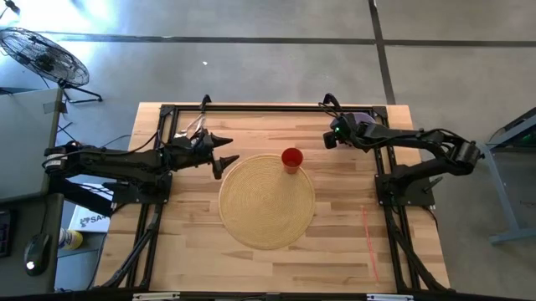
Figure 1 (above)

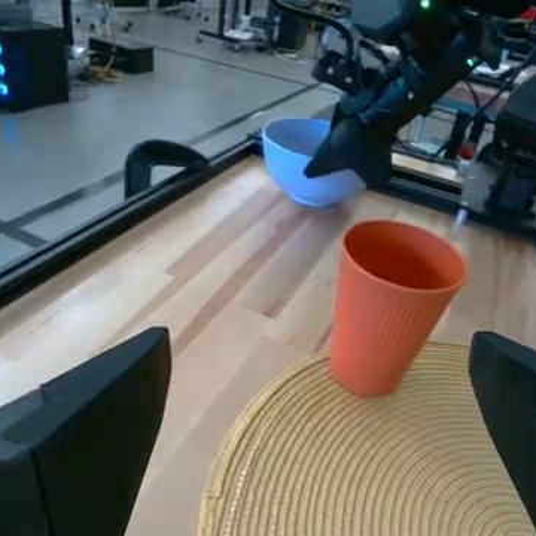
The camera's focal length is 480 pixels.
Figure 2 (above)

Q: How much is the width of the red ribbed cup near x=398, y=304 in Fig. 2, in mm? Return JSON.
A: {"estimate_mm": 70}
